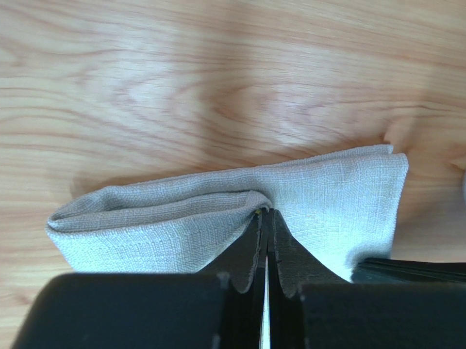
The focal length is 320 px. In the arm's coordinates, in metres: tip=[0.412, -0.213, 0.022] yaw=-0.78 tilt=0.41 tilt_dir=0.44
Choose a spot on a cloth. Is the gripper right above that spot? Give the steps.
Cloth: at (158, 226)
Spot straight below the gripper: (265, 206)
Gap right in the picture ≈ -0.048 m
Gap up in the picture ≈ 0.006 m, ignoring height (the point only appears below the landing spot because of the viewpoint)
Picture right, in the arm's axes = (cos(yaw), sin(yaw)) = (cos(-0.78), sin(-0.78)) = (0.711, -0.703)
Picture up, in the arm's axes = (-sin(yaw), cos(yaw)) = (0.703, 0.711)
Move = gap right × picture right + gap up × picture up = -0.048 × (0.711, -0.703) + 0.006 × (0.703, 0.711) = (-0.030, 0.038) m
Target = tip + move = (0.412, -0.213) + (-0.030, 0.038) = (0.382, -0.175) m
Distance to move = √((-0.030)² + 0.038²) = 0.048 m
Lined up (within 0.02 m)? 0.048 ≥ 0.02, so no
